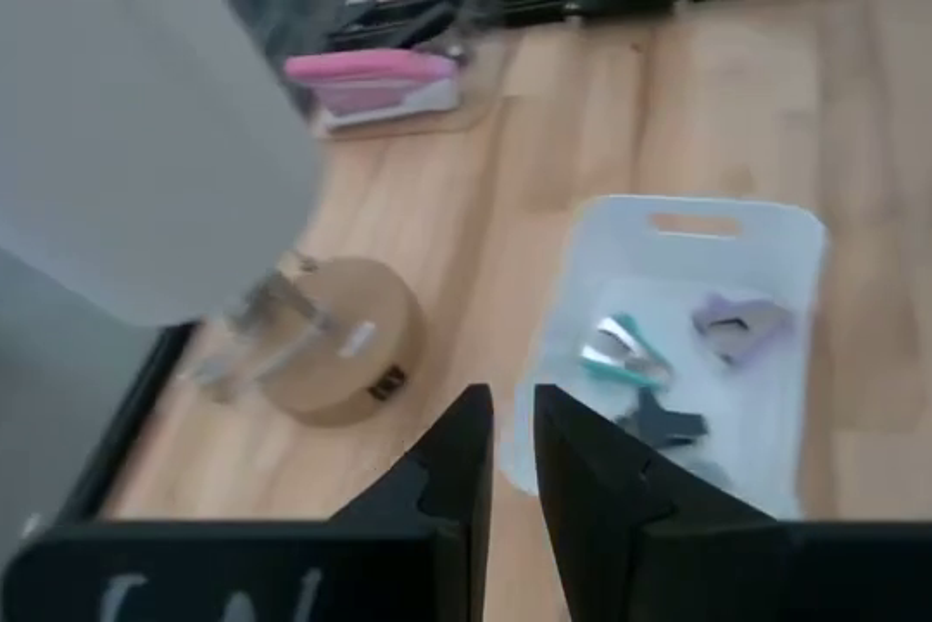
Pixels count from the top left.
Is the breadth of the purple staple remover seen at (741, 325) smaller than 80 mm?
Yes
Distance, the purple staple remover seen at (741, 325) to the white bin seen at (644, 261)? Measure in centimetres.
7.6
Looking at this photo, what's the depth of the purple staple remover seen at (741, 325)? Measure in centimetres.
36.1
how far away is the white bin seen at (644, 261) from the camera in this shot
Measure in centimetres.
39.4
